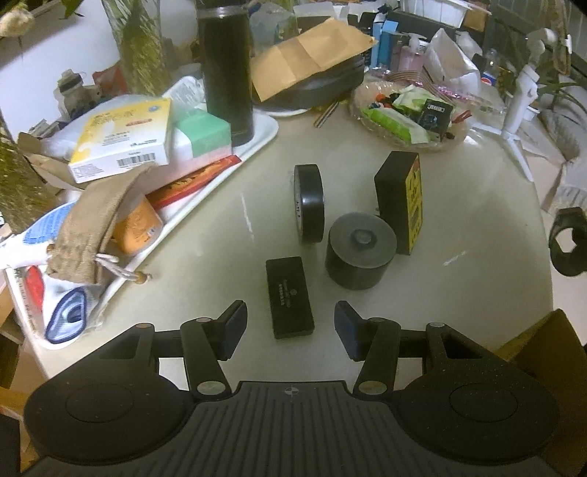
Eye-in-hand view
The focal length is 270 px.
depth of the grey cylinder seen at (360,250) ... 0.216 m
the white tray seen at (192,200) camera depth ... 0.277 m
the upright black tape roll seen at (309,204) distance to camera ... 0.216 m
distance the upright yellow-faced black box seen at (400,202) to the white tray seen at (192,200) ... 0.207 m
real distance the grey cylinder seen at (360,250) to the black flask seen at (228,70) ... 0.266 m
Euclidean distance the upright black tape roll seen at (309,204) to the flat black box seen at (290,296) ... 0.076 m
